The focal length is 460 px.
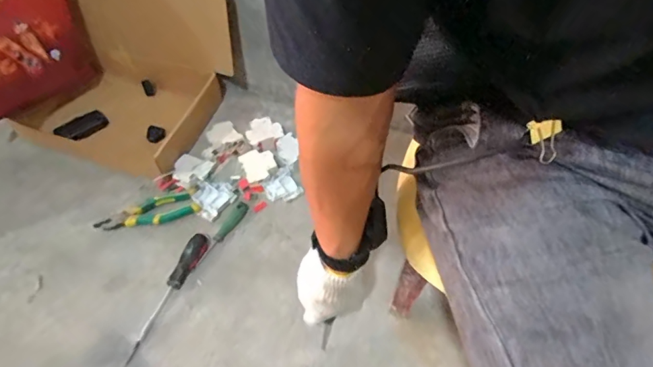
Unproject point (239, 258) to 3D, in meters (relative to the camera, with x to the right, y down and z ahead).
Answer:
(-0.162, 0.139, 0.850)

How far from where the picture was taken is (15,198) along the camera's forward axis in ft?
2.996

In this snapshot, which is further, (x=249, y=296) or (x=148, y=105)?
(x=148, y=105)

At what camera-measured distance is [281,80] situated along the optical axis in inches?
40.38

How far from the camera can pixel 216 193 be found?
3.066 feet

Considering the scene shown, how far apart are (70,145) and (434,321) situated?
849mm

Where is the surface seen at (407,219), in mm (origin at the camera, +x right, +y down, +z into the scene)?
(89, 40, 504)

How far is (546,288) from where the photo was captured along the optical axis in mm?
312

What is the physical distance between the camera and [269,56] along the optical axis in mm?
995

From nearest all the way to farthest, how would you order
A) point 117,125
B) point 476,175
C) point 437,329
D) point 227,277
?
point 476,175, point 437,329, point 227,277, point 117,125

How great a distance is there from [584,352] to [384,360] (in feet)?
1.523

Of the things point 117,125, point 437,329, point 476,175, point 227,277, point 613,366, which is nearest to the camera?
point 613,366

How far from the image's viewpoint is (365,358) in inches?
28.53

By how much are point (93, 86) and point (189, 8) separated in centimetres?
30.8

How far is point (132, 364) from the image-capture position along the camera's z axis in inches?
28.67

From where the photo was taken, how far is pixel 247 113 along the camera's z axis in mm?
1062

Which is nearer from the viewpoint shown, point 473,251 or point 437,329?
point 473,251

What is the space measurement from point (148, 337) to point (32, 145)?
1.838 ft

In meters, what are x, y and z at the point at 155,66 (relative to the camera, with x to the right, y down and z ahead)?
(-0.413, -0.283, 1.106)

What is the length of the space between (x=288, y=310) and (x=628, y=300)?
553mm

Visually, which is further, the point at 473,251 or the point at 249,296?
the point at 249,296

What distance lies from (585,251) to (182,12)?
1.027 meters

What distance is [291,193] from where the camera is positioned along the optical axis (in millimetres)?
933
